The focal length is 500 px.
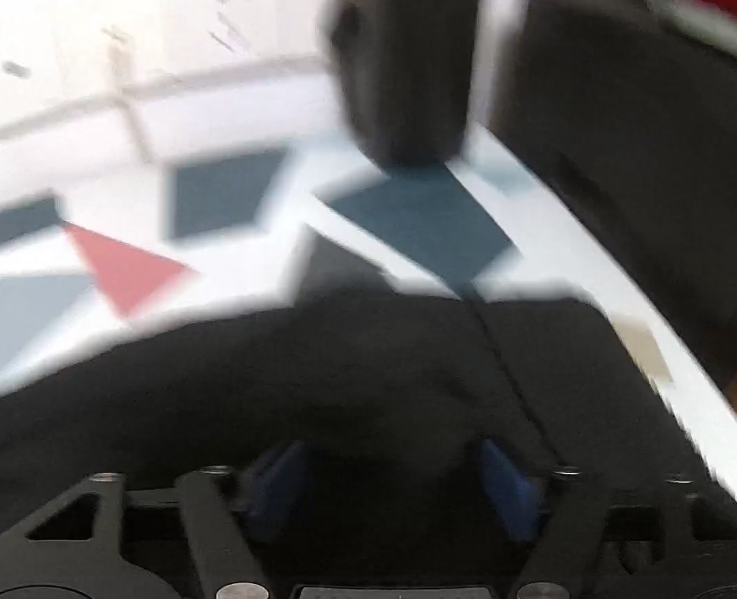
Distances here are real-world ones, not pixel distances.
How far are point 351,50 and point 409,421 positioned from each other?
12.37 inches

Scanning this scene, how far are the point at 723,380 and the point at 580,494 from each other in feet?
0.753

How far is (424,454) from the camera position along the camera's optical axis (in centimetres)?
14.0

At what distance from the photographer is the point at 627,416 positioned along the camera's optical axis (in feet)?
0.487

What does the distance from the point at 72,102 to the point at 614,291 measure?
1.309ft

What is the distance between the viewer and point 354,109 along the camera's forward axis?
1.315 feet

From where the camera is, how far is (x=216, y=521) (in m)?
0.075

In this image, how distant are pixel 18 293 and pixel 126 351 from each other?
0.175 m

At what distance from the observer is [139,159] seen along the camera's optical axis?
0.375 meters

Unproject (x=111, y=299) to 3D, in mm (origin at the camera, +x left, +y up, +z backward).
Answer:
(142, 2, -259)

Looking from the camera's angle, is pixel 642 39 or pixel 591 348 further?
pixel 642 39

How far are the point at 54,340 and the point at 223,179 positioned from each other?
16.6 cm

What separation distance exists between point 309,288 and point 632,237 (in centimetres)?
20.5

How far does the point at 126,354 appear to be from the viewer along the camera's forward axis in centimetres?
15.7

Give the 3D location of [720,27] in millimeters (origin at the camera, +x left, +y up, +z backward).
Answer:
(-178, 144, -190)

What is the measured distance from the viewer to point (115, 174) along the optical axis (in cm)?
36.3

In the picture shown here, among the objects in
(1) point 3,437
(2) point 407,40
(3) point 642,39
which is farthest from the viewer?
(2) point 407,40

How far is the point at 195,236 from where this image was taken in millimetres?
297

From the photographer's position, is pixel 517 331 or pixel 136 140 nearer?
pixel 517 331

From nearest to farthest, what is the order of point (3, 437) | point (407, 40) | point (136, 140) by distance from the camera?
point (3, 437) < point (407, 40) < point (136, 140)

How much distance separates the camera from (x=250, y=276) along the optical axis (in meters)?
0.270

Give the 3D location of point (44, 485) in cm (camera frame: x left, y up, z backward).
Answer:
(10.3, -5.7, -13.0)

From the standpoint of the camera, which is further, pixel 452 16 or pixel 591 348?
pixel 452 16
